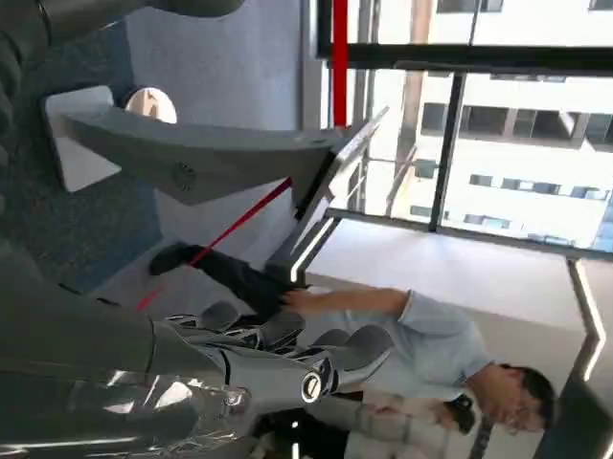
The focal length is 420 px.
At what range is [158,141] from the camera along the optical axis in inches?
44.42

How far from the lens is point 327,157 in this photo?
949 mm

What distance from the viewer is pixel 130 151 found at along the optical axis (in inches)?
46.48

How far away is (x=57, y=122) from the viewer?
1.228m

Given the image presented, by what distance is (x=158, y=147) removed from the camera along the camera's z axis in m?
1.130

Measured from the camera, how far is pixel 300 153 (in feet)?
3.191
